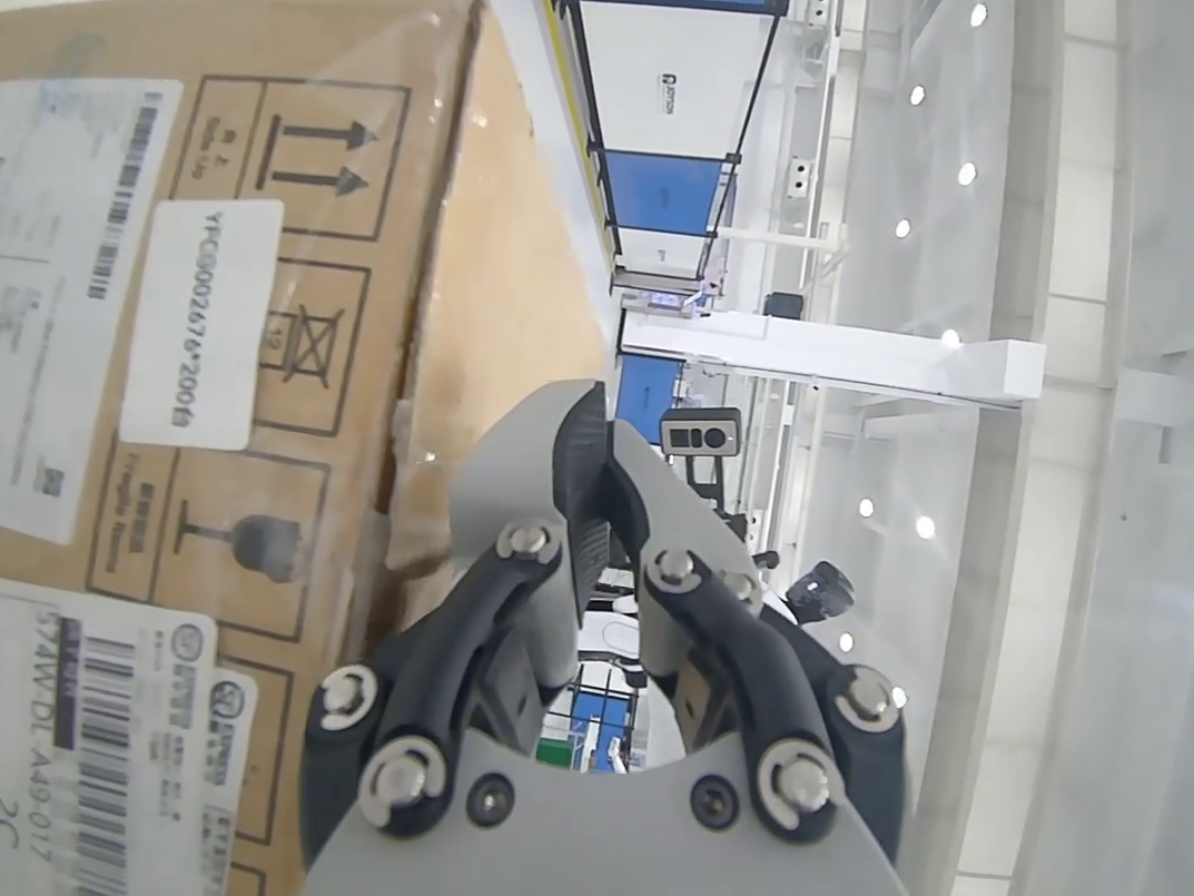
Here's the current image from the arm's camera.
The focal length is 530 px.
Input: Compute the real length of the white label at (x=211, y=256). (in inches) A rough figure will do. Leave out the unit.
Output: 2
